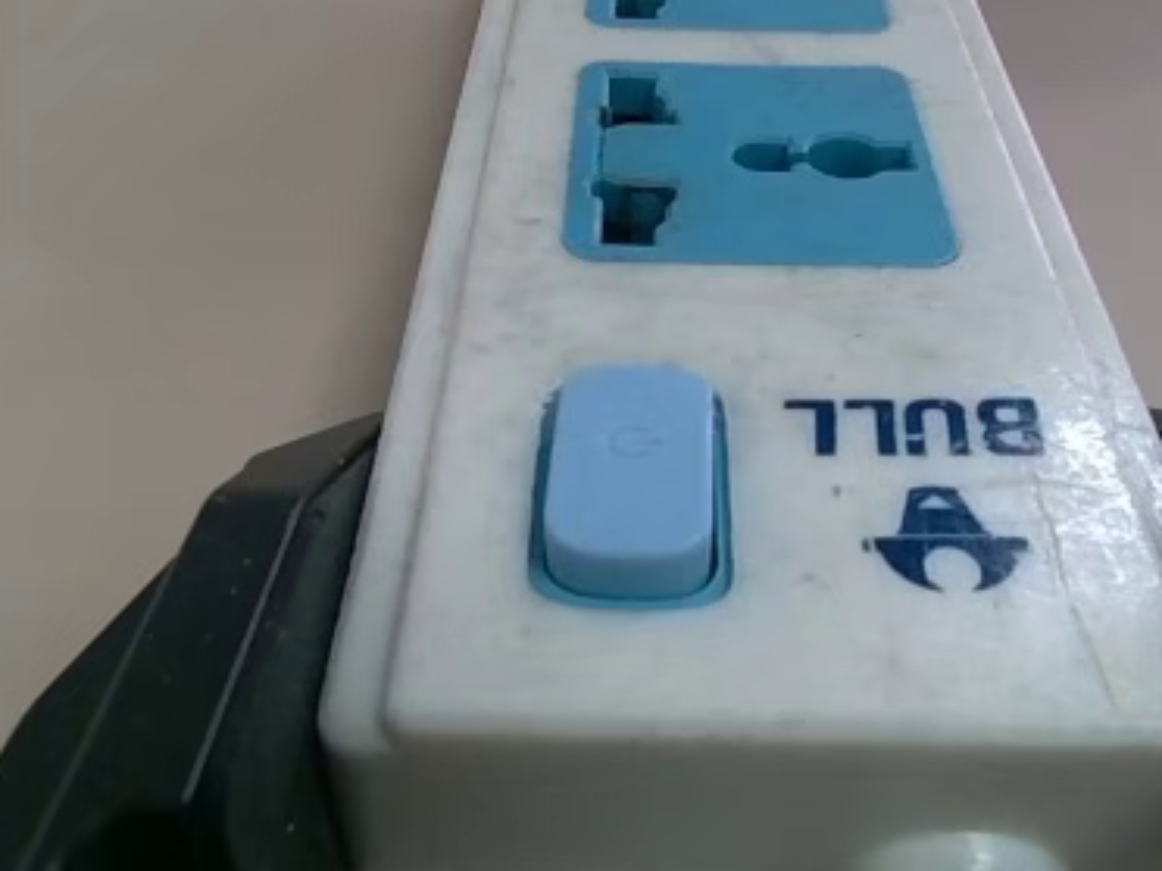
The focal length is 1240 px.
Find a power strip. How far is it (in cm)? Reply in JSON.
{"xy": [788, 622], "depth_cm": 7.5}
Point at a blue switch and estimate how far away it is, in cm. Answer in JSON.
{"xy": [635, 435], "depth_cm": 8.1}
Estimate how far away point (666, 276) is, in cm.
9.8
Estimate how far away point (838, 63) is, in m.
0.126
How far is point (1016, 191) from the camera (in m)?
0.110
